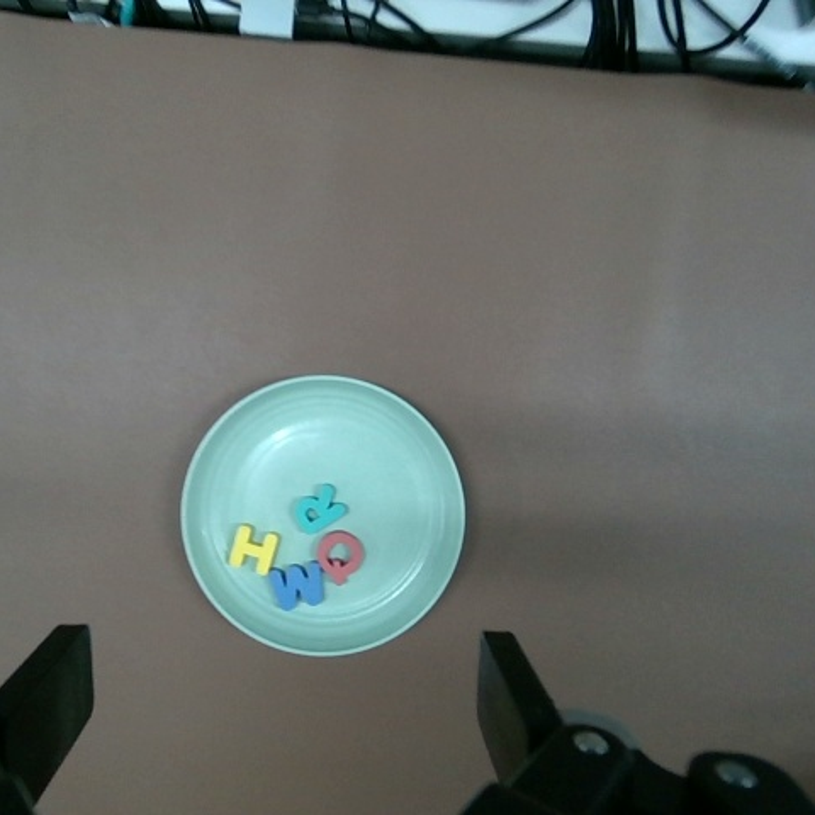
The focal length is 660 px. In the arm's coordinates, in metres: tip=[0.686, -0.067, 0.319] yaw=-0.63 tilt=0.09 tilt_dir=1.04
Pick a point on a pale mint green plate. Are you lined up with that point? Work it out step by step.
Pale mint green plate: at (306, 433)
Going straight down, the gripper lands at: (319, 499)
Gap right in the picture: about -0.009 m
Gap up in the picture: about 0.048 m
Picture right, in the arm's axes = (cos(yaw), sin(yaw)) = (cos(-0.63), sin(-0.63)) = (0.808, -0.589)
Picture up, in the arm's axes = (-sin(yaw), cos(yaw)) = (0.589, 0.808)
Move = gap right * picture right + gap up * picture up = -0.009 * (0.808, -0.589) + 0.048 * (0.589, 0.808) = (0.021, 0.044) m
Goal = tip + move = (0.686, -0.067) + (0.021, 0.044) = (0.707, -0.023) m
Length of the move = sqrt(0.021^2 + 0.044^2) = 0.049 m
Lined up (within 0.02 m)? 0.049 >= 0.02, so no
